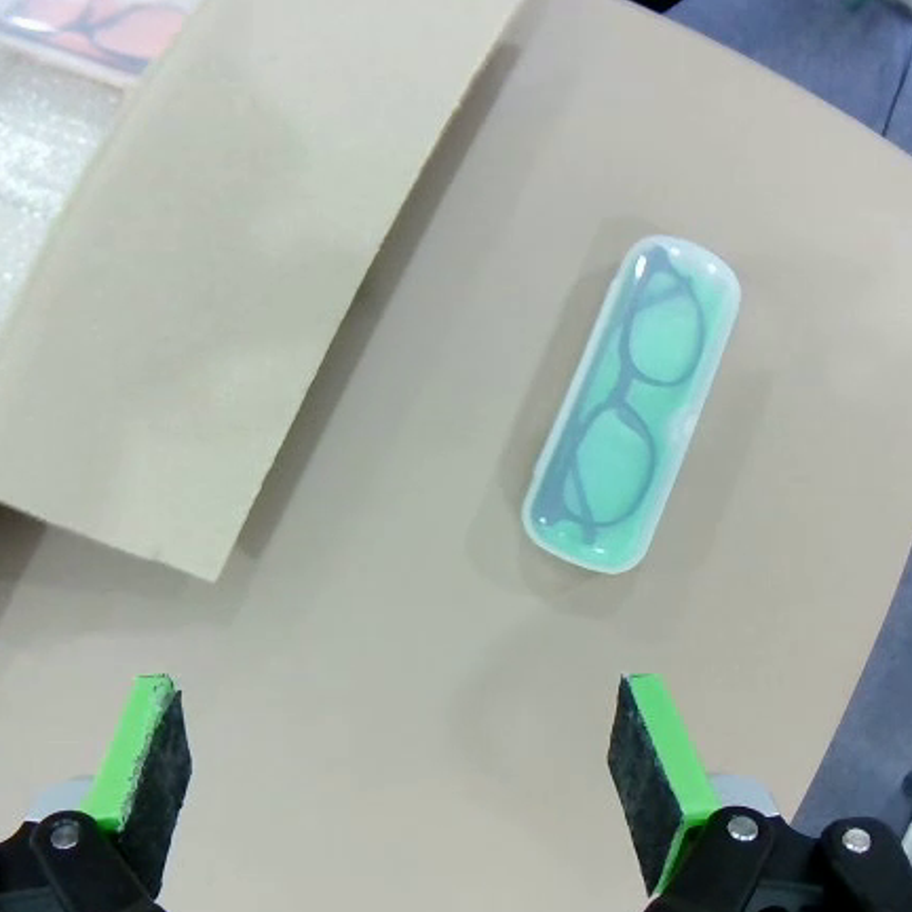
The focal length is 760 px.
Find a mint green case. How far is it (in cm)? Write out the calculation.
Pixel: (613, 454)
Edge pixels: (573, 379), (693, 427)
Size in pixels = √((693 − 573)² + (427 − 379)²) = 129 px
True size ≈ 6.0 cm
Depth = focal length × true size ÷ size in pixels = 760 × 6.0 ÷ 129 = 35.3 cm
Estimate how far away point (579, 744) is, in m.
0.36
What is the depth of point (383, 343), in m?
0.36
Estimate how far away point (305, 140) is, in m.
0.30
